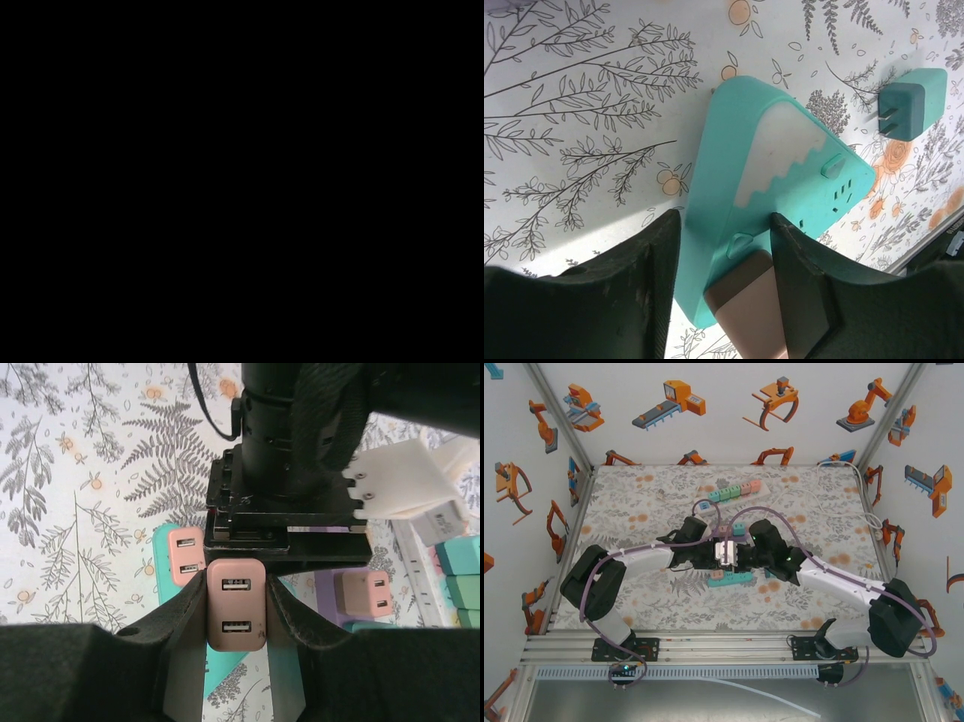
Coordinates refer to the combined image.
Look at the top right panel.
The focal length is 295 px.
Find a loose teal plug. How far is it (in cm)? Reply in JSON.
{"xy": [908, 105], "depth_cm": 20.7}
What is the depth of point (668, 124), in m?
0.146
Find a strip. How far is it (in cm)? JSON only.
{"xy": [784, 150], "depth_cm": 12.5}
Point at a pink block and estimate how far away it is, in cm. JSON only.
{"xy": [747, 318], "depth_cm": 12.7}
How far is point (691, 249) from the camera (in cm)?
14.4
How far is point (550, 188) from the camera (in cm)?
12.9
